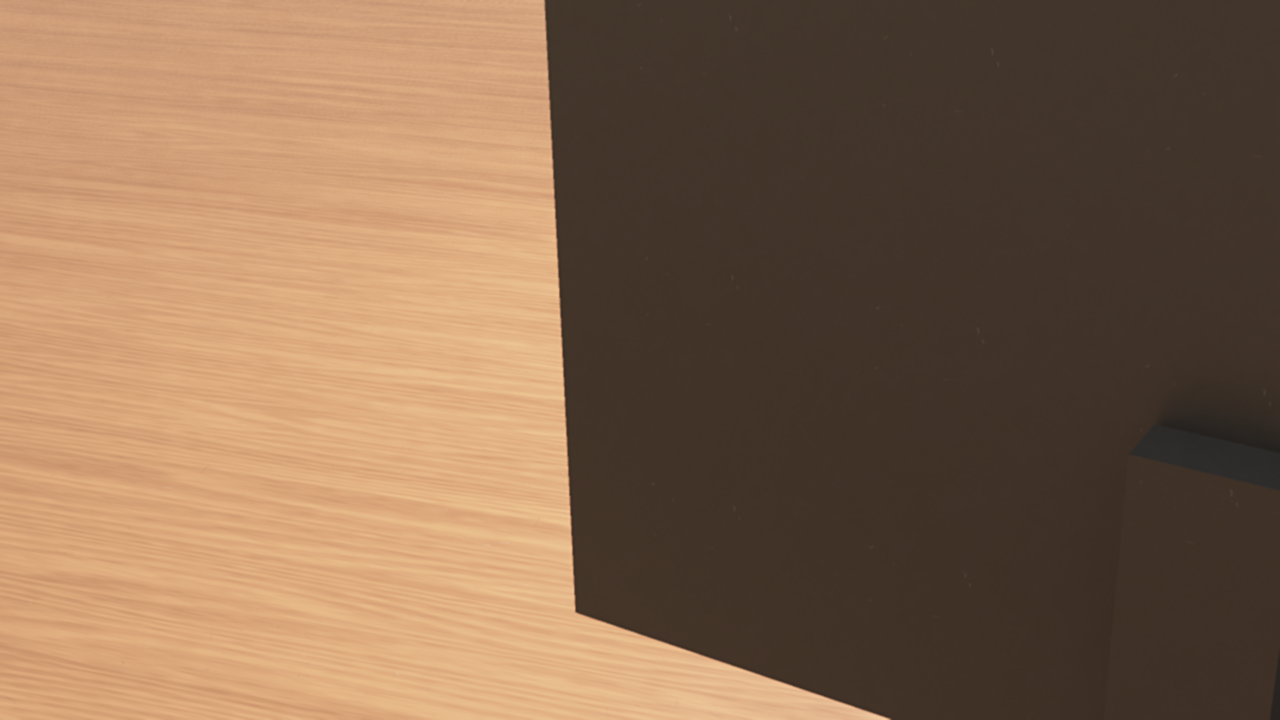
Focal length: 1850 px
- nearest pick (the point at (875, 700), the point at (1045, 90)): the point at (1045, 90)
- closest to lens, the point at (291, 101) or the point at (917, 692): the point at (917, 692)
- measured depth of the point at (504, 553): 110 cm
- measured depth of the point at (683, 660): 99 cm
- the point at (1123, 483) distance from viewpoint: 64 cm
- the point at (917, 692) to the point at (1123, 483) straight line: 13 cm
